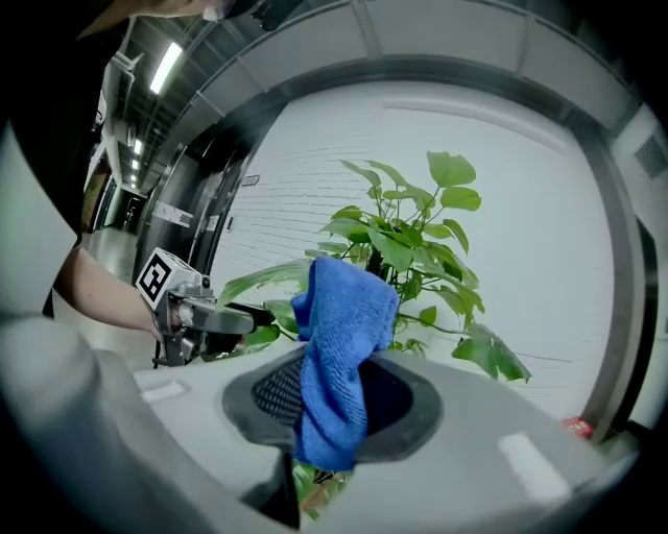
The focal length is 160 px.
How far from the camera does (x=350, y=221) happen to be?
32.7 centimetres

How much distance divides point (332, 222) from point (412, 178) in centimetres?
79.7

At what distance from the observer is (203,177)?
7.356 feet

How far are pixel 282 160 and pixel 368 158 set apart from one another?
0.807m

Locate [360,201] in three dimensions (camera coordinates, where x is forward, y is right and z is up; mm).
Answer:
(899, 149, 398)

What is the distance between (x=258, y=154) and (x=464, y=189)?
1914 millimetres

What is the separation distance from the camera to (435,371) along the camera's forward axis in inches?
2.38

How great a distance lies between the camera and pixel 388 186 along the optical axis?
0.851 meters

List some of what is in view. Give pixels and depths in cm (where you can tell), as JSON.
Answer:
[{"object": "cloth", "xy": [344, 313], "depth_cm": 8.4}, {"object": "plant", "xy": [407, 240]}]

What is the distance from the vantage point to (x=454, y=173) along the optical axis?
249mm

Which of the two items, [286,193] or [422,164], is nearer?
[422,164]

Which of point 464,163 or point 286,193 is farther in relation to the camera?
point 286,193

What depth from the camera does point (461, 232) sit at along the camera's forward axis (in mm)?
358

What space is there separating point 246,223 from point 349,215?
1078mm

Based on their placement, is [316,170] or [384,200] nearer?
[384,200]

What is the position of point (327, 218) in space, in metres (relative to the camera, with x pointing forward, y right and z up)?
(0.960, -0.054, 0.310)

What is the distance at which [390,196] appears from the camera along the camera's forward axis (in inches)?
13.72

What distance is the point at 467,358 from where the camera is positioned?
254 millimetres
